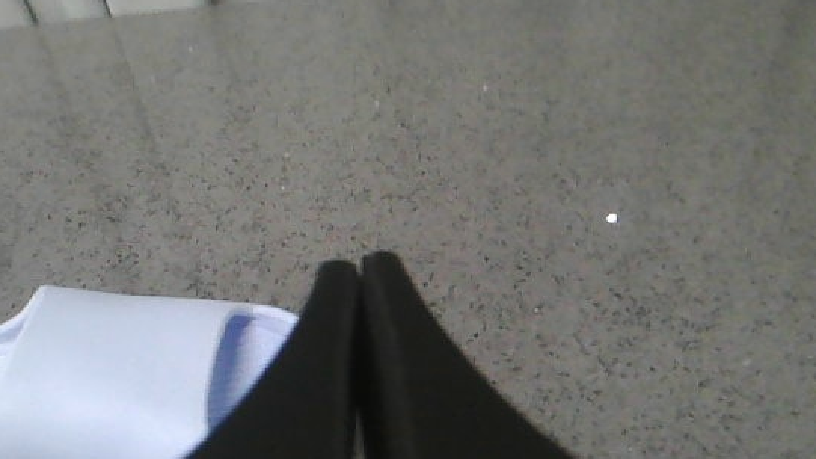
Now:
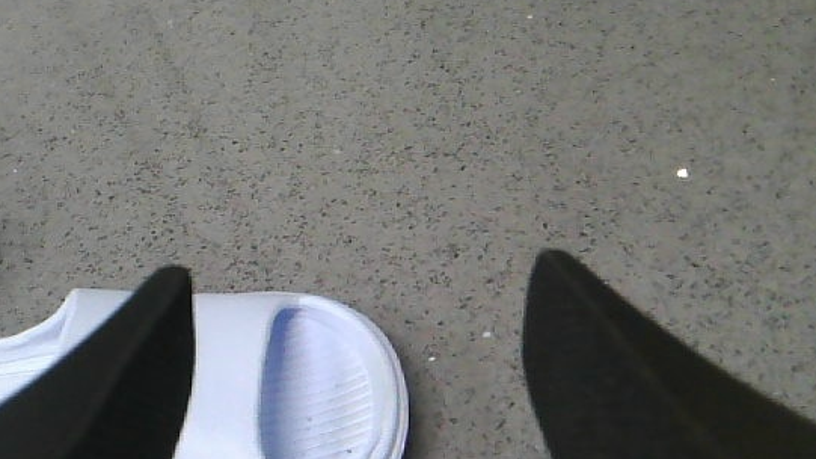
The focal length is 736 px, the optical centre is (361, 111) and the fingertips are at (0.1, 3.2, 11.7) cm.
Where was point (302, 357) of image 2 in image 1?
[253, 359]
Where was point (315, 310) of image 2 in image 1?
[269, 318]
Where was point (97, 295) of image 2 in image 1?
[63, 293]
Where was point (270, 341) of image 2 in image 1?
[222, 343]
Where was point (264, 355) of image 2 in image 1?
[216, 352]
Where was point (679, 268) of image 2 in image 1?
[604, 297]
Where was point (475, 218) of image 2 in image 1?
[423, 251]
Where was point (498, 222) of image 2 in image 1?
[444, 255]
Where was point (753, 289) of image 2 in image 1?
[668, 316]
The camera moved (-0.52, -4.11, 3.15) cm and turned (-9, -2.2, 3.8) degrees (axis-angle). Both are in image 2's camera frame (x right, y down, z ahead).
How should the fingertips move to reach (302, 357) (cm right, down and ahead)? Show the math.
Same point in image 1: (253, 359)
Lens distortion: small
Without the rotation = (253, 359) rotated by (9, 2.2, -3.8) degrees = (298, 240)
Shift in y = 240 - 357 = -117 px
Pixels from centre = 240 - 111 = 129 px
Depth = (focal length * move down - pixels from centre * move ahead) / shift = (736 * (-4.11) - 129 * 3.15) / (-117) = (-3024.96 - 406.35) / (-117) = -3431.31 / (-117) = 29.3 cm
Right of the camera = (x - centre x) * depth / focal length = (302 - 361) * 29.3 / 736 = -2.3 cm
Down from the camera = (y - centre y) * depth / focal length = (357 - 111) * 29.3 / 736 = 9.8 cm
Offset = (right, down, depth) - fingertips = (-2.3, 9.8, 29.3) - (0.1, 3.2, 11.7) = (-2.4, 6.6, 17.6) cm
Between the fingers? no
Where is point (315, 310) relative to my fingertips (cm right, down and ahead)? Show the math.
Same point in image 1: (269, 318)
Lens distortion: small
Without the rotation = (269, 318) rotated by (9, 2.2, -3.8) degrees = (310, 202)
Shift in y = 202 - 310 = -108 px
Pixels from centre = 202 - 111 = 91 px
Depth = (focal length * move down - pixels from centre * move ahead) / shift = (736 * (-4.11) - 91 * 3.15) / (-108) = (-3024.96 - 286.65) / (-108) = -3311.61 / (-108) = 30.7 cm
Right of the camera = (x - centre x) * depth / focal length = (315 - 361) * 30.7 / 736 = -1.9 cm
Down from the camera = (y - centre y) * depth / focal length = (310 - 111) * 30.7 / 736 = 8.3 cm
Offset = (right, down, depth) - fingertips = (-1.9, 8.3, 30.7) - (0.1, 3.2, 11.7) = (-2.0, 5.1, 19.0) cm
Between the fingers? no
